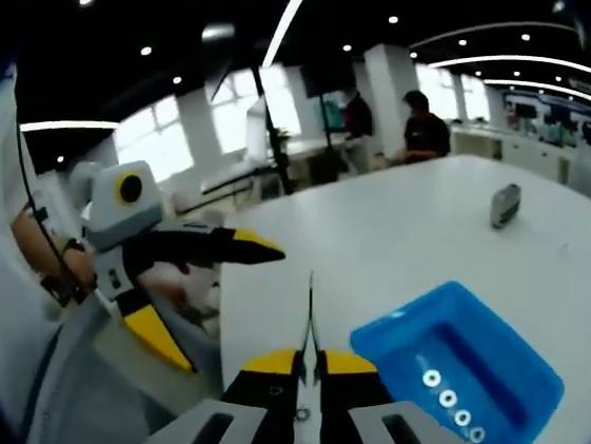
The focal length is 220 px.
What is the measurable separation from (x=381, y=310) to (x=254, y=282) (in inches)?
7.99

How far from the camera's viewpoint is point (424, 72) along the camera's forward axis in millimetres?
3478

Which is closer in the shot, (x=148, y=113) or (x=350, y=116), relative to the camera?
(x=350, y=116)

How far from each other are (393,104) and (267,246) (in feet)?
12.62

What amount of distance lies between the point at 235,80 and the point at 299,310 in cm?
415.0

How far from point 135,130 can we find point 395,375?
4.64 meters

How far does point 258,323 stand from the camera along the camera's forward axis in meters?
0.26

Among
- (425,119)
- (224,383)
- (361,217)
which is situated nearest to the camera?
(224,383)

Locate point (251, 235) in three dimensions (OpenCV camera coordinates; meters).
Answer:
(-0.039, 0.012, 0.195)

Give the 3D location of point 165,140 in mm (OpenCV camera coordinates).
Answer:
(-2326, -1492, 3338)

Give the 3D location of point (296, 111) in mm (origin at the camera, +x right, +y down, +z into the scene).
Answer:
(-3, -2029, 3733)

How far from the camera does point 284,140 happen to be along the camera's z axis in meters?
2.95

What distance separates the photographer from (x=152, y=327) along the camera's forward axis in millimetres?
87

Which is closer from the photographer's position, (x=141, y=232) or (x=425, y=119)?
(x=141, y=232)

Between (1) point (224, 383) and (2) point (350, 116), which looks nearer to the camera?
(1) point (224, 383)

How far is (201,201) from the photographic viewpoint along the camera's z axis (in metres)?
3.84

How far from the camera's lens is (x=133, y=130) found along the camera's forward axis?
10.087 feet

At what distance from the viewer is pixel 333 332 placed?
0.730 ft

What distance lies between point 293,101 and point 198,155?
6.358ft

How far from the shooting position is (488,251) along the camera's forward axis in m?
0.26

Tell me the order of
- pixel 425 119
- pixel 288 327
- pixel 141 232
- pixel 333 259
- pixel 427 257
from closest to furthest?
pixel 141 232 → pixel 288 327 → pixel 427 257 → pixel 333 259 → pixel 425 119

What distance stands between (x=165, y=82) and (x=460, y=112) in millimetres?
6445

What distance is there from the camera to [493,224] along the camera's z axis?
301mm
